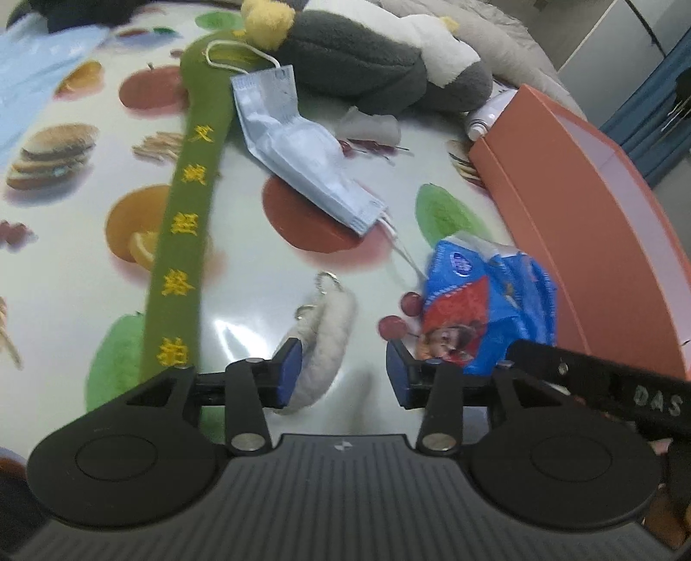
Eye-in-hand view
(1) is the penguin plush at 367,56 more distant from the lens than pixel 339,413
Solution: yes
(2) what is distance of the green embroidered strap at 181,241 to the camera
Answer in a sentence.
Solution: The z-distance from the camera to the green embroidered strap at 181,241 is 6.4 inches.
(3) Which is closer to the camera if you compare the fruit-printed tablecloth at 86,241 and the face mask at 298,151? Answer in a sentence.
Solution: Of the fruit-printed tablecloth at 86,241 and the face mask at 298,151, the one in front from the camera's view is the fruit-printed tablecloth.
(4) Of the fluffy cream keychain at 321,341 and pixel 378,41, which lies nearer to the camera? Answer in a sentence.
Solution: Of the fluffy cream keychain at 321,341 and pixel 378,41, the lower depth value goes to the fluffy cream keychain at 321,341.
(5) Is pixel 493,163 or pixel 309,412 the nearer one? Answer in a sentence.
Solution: Checking pixel 493,163 against pixel 309,412, the one with less depth is pixel 309,412.
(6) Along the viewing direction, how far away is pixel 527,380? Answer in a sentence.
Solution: The z-distance from the camera to pixel 527,380 is 3.3 inches.
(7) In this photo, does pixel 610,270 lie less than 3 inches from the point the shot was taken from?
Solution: no
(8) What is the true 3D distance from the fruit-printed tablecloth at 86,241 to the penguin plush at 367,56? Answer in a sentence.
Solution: The actual distance between the fruit-printed tablecloth at 86,241 and the penguin plush at 367,56 is close to 10.7 inches.
